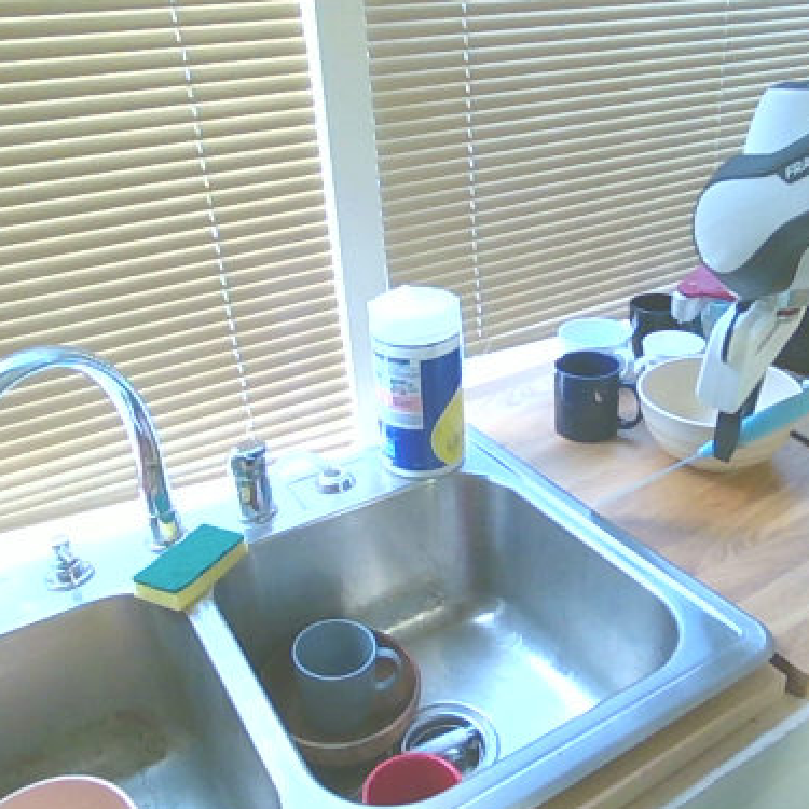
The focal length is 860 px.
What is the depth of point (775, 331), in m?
0.749
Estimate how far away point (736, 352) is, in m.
0.678
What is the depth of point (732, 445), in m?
0.798
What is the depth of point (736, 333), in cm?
67.8
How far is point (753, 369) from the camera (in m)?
0.719
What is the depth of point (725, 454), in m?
0.808
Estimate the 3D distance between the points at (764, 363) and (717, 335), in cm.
9.0
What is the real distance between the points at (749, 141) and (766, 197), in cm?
14.7
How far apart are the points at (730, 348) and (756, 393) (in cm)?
13.6
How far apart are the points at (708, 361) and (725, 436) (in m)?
0.136
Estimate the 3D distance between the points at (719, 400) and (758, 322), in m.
0.069
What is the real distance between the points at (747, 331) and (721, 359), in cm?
3.0
